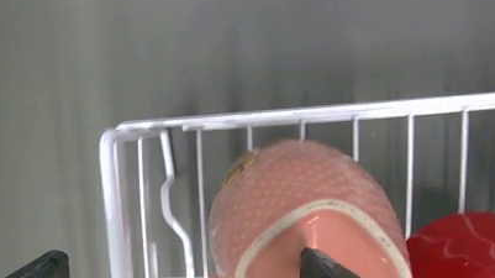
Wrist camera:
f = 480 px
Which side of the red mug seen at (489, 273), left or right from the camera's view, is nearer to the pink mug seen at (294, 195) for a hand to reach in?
left
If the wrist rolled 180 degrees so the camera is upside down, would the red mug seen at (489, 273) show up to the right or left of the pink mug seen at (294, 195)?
left
